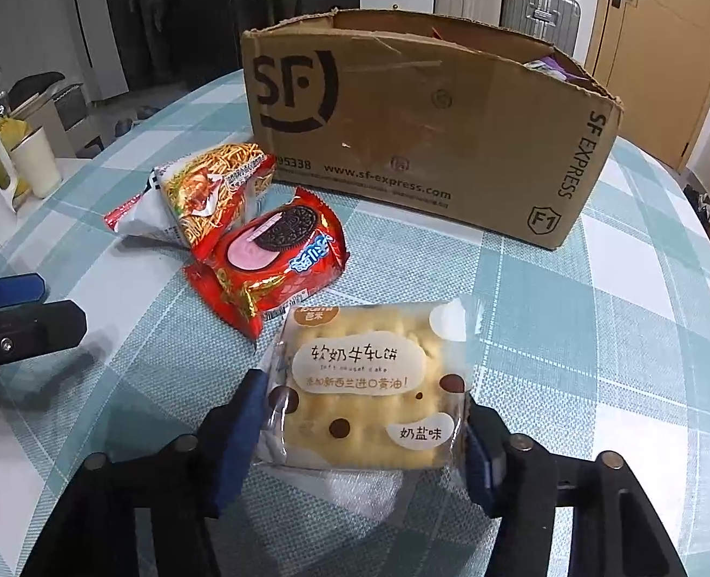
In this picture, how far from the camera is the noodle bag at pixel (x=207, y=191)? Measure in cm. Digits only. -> 14.2
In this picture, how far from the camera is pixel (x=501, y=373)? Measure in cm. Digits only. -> 13.2
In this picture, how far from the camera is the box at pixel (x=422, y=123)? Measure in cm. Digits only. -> 14.8
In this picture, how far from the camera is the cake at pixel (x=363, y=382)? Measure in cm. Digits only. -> 10.4
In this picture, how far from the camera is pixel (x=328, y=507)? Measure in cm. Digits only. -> 10.0
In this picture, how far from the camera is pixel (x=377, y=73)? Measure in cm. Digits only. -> 13.5
